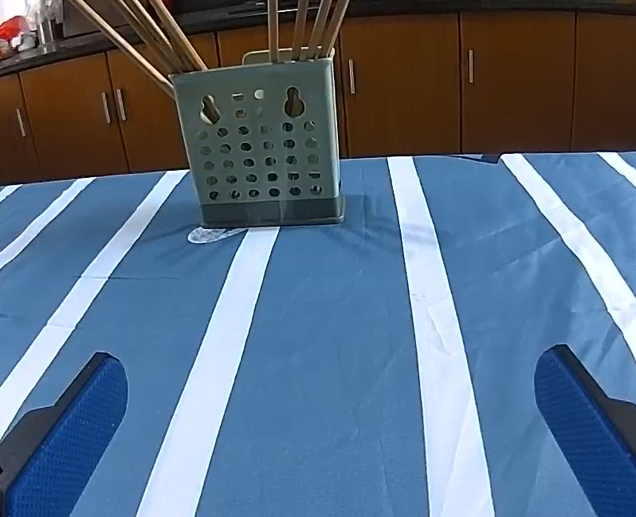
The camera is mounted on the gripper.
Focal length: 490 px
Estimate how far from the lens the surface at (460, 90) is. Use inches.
57 inches
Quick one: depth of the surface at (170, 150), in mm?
1569 millimetres
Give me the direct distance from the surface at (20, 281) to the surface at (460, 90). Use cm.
140 centimetres
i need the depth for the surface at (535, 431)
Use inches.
8 inches
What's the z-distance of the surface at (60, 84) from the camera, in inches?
57 inches
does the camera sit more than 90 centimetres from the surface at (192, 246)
nope
